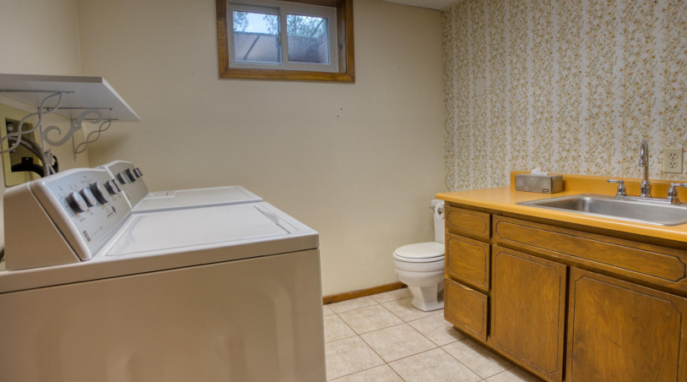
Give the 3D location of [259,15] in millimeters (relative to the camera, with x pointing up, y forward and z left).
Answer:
(1234, 2529, 591)

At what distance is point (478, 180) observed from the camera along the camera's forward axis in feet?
8.95

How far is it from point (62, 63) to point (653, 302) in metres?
2.55

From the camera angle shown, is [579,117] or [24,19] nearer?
[24,19]

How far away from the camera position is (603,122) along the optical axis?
6.30ft

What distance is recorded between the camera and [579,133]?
204 cm

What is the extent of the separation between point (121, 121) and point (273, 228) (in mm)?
1663

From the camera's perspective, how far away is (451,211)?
82.3 inches

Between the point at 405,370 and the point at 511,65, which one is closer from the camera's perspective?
the point at 405,370

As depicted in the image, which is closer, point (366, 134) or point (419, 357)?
point (419, 357)

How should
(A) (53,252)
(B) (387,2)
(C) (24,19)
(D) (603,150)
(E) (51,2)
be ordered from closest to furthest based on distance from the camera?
(A) (53,252)
(C) (24,19)
(E) (51,2)
(D) (603,150)
(B) (387,2)

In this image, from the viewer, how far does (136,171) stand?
177 centimetres

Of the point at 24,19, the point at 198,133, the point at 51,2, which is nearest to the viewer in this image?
the point at 24,19

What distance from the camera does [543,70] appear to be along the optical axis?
219 centimetres

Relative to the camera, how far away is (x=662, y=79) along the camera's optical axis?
168 cm

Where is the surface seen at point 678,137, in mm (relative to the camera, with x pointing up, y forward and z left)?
(245, 1651, -1522)

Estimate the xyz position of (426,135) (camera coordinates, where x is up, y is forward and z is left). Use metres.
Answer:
(0.46, 2.98, -0.68)

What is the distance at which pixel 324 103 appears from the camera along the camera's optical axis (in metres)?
2.62

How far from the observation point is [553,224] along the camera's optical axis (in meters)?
1.54

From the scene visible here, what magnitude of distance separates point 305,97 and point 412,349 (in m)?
1.76

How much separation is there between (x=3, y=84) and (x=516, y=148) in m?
2.51

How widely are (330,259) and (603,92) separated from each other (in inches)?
77.6

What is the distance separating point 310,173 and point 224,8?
120 centimetres
